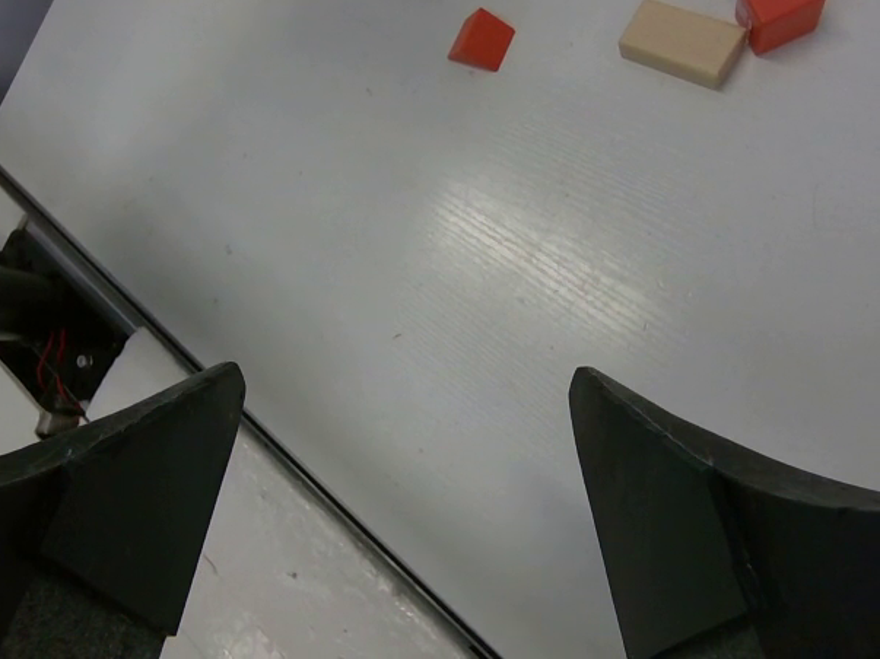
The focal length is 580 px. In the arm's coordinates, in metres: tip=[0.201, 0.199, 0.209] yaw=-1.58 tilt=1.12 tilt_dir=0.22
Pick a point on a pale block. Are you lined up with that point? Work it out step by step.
Pale block: pixel (696, 47)
Where the gripper would land, going straight down: (565, 400)
Offset right in the image ~ 0.082 m
Offset up in the image ~ 0.183 m
Image right, in the arm's axes = (cos(yaw), sin(yaw)) = (cos(-1.58), sin(-1.58)) = (-0.009, -1.000)
Image up, in the arm's axes = (-sin(yaw), cos(yaw)) = (1.000, -0.009)
Move = offset right * image right + offset up * image up = 0.082 * (-0.009, -1.000) + 0.183 * (1.000, -0.009) = (0.182, -0.084) m
Target = tip + move = (0.201, 0.199) + (0.182, -0.084) = (0.383, 0.115) m
Length of the move = sqrt(0.182**2 + (-0.084)**2) = 0.200 m
Lined up (within 0.02 m)? 0.200 >= 0.02, so no
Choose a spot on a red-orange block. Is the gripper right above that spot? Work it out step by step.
Red-orange block: pixel (482, 43)
Where the gripper would land, going straight down: (565, 400)
Offset right in the image ~ -0.038 m
Offset up in the image ~ 0.224 m
Image right, in the arm's axes = (cos(yaw), sin(yaw)) = (cos(-1.58), sin(-1.58)) = (-0.009, -1.000)
Image up, in the arm's axes = (-sin(yaw), cos(yaw)) = (1.000, -0.009)
Move = offset right * image right + offset up * image up = -0.038 * (-0.009, -1.000) + 0.224 * (1.000, -0.009) = (0.224, 0.036) m
Target = tip + move = (0.201, 0.199) + (0.224, 0.036) = (0.425, 0.235) m
Length of the move = sqrt(0.224**2 + 0.036**2) = 0.227 m
Lined up (within 0.02 m)? 0.227 >= 0.02, so no
